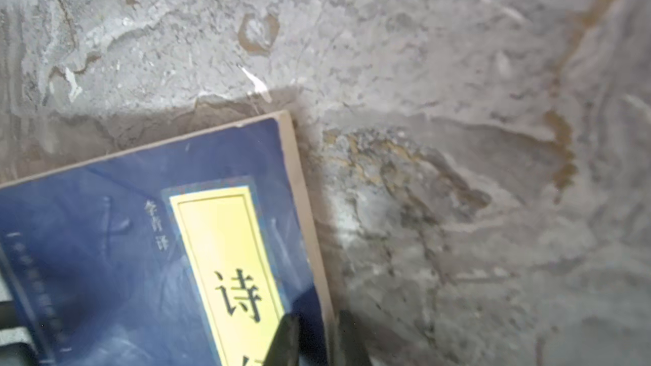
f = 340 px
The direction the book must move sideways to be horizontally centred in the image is right.
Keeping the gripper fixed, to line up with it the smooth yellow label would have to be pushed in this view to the right.
